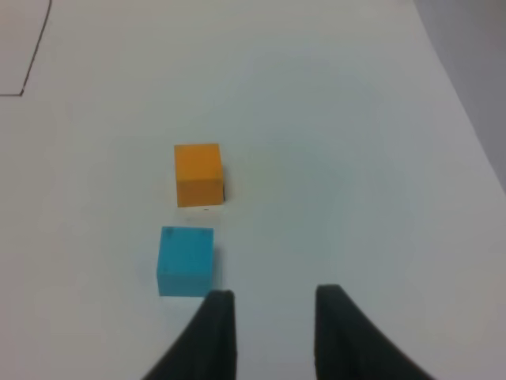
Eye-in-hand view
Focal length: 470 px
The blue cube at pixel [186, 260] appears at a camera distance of 35.7 cm.
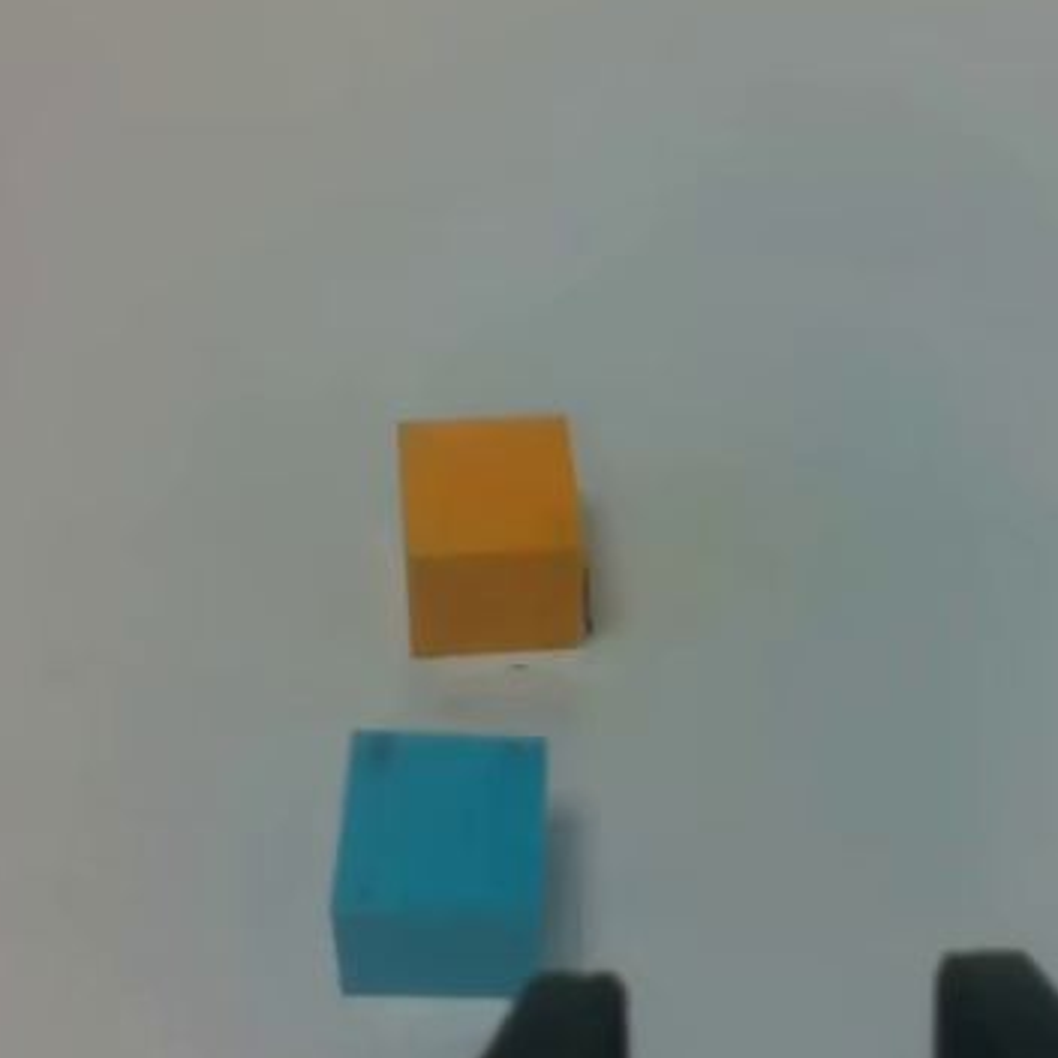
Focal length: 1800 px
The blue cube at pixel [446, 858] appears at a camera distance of 35.8 cm.
